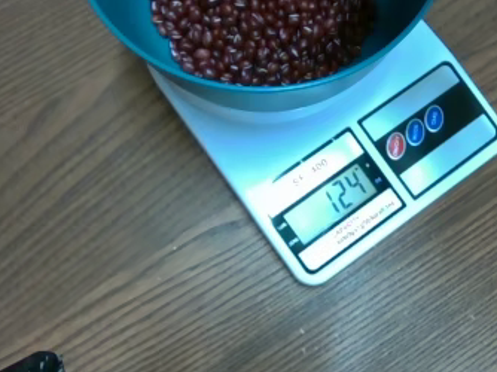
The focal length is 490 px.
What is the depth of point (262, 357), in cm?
27.0
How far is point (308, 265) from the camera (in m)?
0.27
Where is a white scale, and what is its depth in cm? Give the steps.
Location: (337, 165)
Edge pixels: (229, 182), (435, 36)
Span in pixels = √((435 - 229)² + (182 - 36)²) = 252 px
Real span ≈ 15.0 cm
Depth = focal length × real span / span in pixels = 490 × 15.0 / 252 = 29.2 cm
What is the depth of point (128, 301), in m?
0.27
